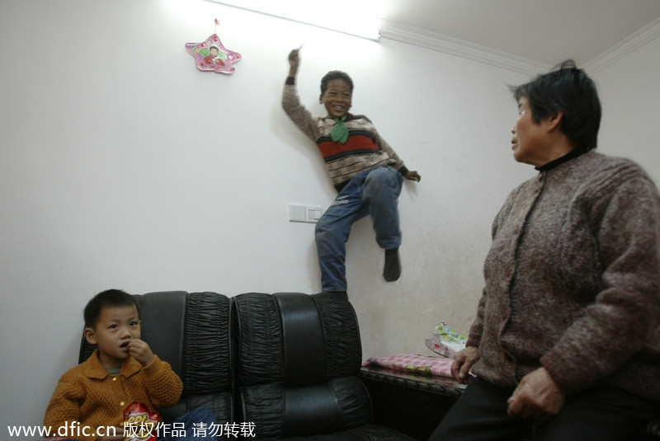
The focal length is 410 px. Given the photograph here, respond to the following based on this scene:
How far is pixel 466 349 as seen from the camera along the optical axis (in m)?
1.17

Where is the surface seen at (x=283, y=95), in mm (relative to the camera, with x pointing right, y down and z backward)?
(-245, -659, -2178)

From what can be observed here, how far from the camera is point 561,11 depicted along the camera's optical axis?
2.60 m

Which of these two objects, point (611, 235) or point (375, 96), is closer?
point (611, 235)

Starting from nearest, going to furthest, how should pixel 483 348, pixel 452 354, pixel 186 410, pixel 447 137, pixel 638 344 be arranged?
1. pixel 638 344
2. pixel 483 348
3. pixel 186 410
4. pixel 452 354
5. pixel 447 137

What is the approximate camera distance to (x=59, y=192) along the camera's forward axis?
5.82 ft

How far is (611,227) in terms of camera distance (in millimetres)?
800

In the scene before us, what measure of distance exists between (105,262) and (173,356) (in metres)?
0.60

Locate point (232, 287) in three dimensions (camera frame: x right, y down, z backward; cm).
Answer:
(-46, 31, -193)

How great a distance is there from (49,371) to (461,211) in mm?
2267

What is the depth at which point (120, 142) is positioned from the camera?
190cm

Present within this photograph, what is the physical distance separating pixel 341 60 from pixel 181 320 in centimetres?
174

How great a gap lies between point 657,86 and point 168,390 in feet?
10.9

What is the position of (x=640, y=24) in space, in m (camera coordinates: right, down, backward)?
(2.06, -1.30, -2.75)

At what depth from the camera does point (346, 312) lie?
5.89 feet

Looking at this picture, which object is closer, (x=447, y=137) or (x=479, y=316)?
(x=479, y=316)

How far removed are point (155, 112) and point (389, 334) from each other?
1.63 meters

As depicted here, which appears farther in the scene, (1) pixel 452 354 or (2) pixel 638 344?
(1) pixel 452 354

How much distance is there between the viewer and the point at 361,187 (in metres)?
2.11

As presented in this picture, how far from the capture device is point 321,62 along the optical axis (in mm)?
2406

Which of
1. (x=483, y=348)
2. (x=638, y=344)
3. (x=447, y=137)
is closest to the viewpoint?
(x=638, y=344)

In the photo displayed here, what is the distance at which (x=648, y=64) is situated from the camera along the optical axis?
9.14ft

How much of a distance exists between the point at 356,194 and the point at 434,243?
2.17 feet
